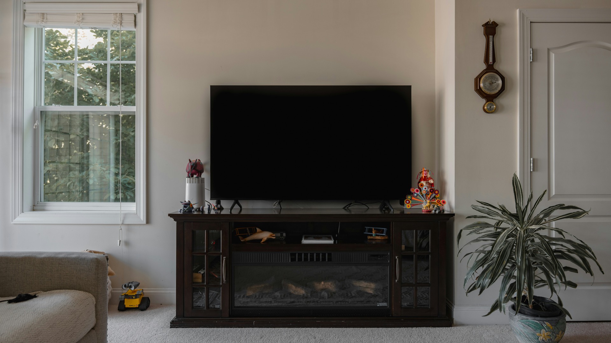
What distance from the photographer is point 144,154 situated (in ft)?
8.38

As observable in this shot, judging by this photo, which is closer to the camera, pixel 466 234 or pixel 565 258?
pixel 565 258

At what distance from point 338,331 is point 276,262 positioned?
0.59 metres

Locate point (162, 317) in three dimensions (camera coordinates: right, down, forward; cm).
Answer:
(-101, 103, 232)

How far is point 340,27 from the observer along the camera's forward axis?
2.59 metres

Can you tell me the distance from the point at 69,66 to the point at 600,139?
4025 millimetres

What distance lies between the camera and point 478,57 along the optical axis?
7.46ft

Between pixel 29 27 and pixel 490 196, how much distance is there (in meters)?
3.72

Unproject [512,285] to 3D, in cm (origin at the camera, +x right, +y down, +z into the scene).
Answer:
(112, 62, 178)

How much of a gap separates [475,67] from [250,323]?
7.53ft

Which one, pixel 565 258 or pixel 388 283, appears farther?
pixel 388 283

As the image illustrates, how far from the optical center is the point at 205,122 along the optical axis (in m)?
2.58

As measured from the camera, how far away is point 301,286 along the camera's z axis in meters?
2.21

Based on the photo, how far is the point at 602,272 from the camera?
1859mm

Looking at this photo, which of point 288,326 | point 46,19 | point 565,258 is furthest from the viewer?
point 46,19

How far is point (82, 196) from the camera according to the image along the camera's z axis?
269 centimetres

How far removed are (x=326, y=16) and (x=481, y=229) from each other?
75.6 inches

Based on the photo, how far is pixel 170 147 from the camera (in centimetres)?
258

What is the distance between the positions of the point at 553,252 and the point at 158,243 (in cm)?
260

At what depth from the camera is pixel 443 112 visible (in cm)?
244

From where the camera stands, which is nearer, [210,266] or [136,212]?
[210,266]

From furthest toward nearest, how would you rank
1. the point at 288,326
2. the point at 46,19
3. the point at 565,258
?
the point at 46,19
the point at 288,326
the point at 565,258

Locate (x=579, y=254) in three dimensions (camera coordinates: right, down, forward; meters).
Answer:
(1.45, 0.44, 1.75)
